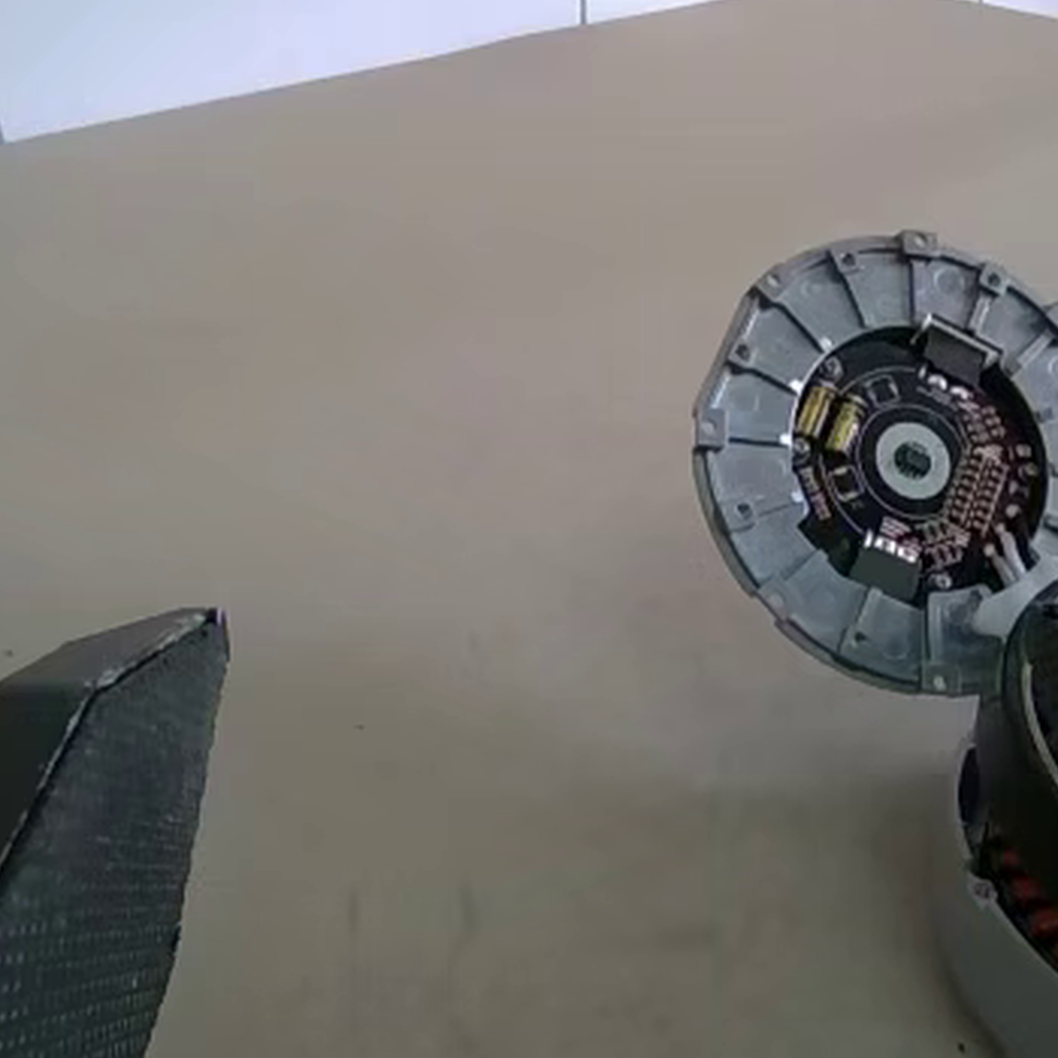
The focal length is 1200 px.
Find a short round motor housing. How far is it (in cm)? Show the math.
Position in the image: (914, 454)
Opposite edges: (761, 599), (1049, 305)
Span in pixels = √((1049 - 761)² + (599 - 305)²) = 412 px
Physical span ≈ 7.3 cm
Distance = focal length · physical span / span in pixels = 1200 · 7.3 / 412 = 21.3 cm
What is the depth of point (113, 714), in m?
0.079
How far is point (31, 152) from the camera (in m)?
0.633
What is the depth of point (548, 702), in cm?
25.3
